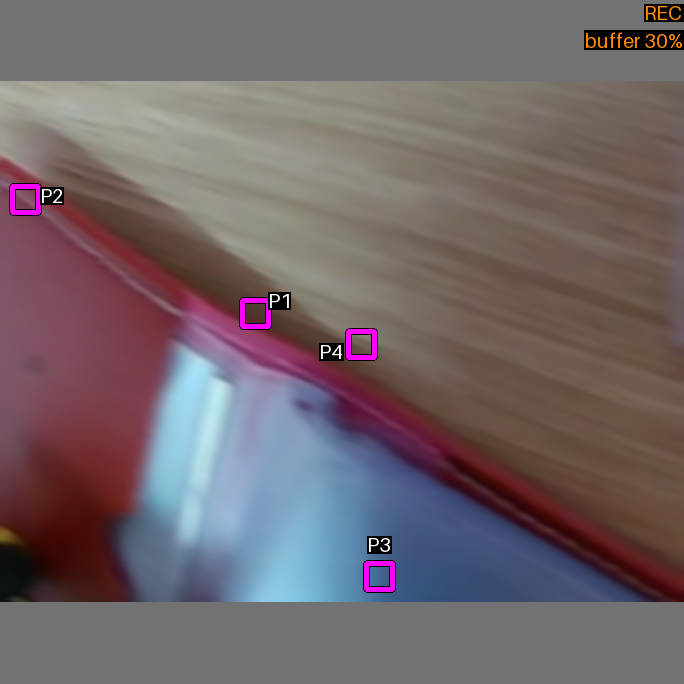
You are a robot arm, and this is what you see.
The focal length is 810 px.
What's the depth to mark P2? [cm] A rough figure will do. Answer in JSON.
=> {"estimate_cm": 13}
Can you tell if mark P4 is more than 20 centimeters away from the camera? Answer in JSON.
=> {"estimate": false}
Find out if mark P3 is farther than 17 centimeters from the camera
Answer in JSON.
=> {"estimate": false}
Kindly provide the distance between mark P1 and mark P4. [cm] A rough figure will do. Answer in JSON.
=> {"estimate_cm": 2}
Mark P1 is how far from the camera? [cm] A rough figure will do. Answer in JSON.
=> {"estimate_cm": 12}
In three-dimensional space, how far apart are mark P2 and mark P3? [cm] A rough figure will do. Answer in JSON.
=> {"estimate_cm": 9}
